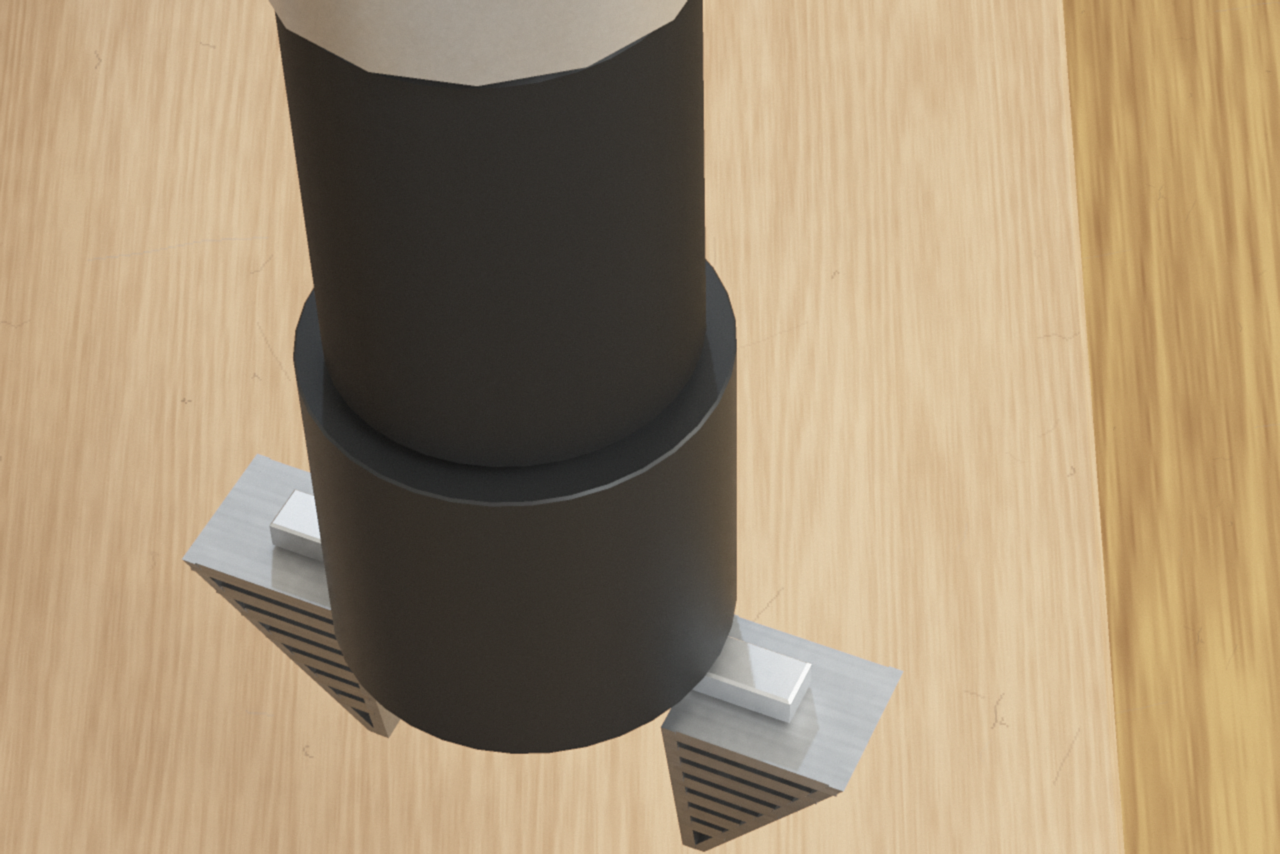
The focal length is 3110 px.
Query: Next, the distance between the surface at (x=272, y=40) and the surface at (x=36, y=646). A rough figure will do.
Result: Roughly 7 in.
Query: How far back from the lens is the surface at (x=668, y=369)? A rough figure will do.
Result: Close to 18 in.
Query: What's the length of the vector from the surface at (x=887, y=758) to the surface at (x=1147, y=67)? A rough figure will do.
Result: They're about 39 in apart.
